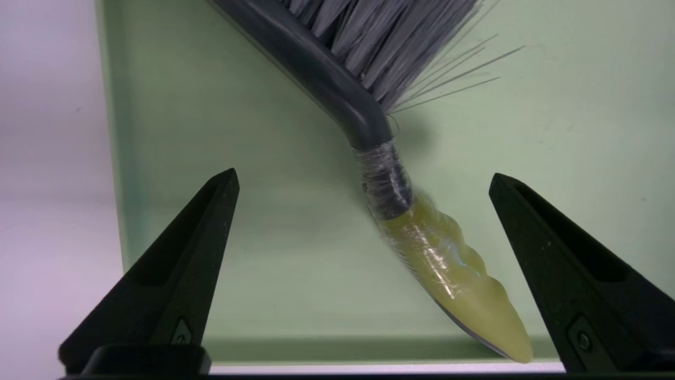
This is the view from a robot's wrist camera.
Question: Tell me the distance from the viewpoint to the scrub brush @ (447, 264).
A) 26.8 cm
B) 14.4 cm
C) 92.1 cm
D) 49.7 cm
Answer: B

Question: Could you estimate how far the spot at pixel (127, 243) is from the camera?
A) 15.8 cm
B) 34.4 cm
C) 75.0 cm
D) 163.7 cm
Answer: A

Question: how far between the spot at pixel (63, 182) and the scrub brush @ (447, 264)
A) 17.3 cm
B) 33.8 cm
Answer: A

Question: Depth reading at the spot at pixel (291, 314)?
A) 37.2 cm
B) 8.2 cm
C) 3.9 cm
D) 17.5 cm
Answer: D

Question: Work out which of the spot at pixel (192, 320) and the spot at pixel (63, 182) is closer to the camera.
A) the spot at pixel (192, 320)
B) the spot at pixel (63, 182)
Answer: A

